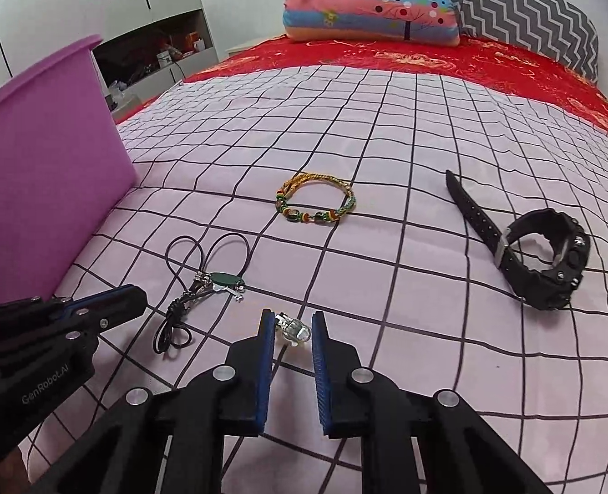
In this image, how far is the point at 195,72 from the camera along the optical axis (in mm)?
1738

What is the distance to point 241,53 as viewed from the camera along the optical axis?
92.5 cm

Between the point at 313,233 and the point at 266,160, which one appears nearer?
the point at 313,233

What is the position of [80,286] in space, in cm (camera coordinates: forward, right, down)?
(18.5, -19.4, 3.2)

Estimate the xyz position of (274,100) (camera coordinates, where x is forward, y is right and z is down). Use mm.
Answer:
(382, -43, -223)

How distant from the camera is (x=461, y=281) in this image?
153mm

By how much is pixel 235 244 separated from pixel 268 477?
15.2 cm

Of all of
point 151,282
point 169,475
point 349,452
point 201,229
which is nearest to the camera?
point 169,475

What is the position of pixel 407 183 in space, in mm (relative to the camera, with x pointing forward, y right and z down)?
(216, 86, -53)

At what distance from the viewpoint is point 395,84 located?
15.33 inches

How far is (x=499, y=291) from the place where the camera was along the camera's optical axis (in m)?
0.144

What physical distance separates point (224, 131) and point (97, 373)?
0.988ft

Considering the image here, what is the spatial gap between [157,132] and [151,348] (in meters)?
0.373

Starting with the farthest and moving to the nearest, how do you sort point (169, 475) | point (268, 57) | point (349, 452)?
point (268, 57), point (349, 452), point (169, 475)

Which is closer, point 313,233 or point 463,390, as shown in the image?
point 463,390

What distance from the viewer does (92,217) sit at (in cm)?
22.8

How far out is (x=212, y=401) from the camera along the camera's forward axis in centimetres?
6.3

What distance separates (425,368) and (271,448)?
86 mm

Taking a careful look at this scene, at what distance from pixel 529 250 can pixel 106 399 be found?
310 millimetres

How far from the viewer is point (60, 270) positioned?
0.193m

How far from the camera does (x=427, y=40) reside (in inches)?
27.17

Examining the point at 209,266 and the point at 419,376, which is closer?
the point at 419,376

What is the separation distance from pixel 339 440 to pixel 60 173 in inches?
11.70
